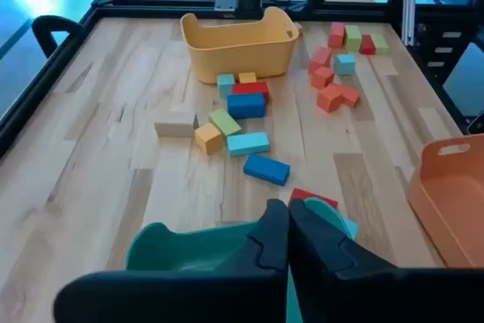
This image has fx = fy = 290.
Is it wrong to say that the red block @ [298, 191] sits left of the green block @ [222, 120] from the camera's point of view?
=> yes
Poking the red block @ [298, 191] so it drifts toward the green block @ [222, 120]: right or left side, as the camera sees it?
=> right
